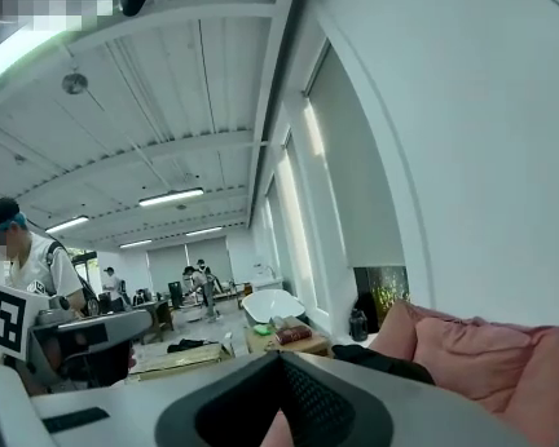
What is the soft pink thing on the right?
A sofa with cushions

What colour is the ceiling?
White

how far apart the spot at [382, 363] and the spot at pixel [122, 271]
roughly 6.15 metres

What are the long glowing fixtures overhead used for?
Lighting the room

Tell me the distance from the viewpoint to the spot at [382, 363].
roughly 0.28 metres

